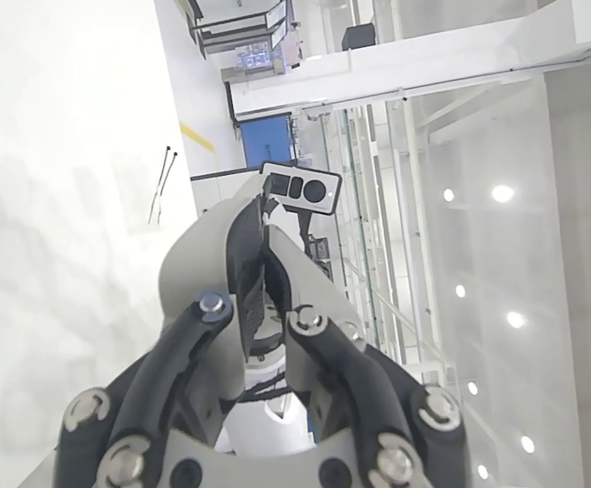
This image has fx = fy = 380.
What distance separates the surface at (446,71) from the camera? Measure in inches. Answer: ~131.2 inches
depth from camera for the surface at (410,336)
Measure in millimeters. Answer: ~5326 millimeters
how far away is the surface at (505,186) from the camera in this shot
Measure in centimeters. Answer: ~366.0 centimeters
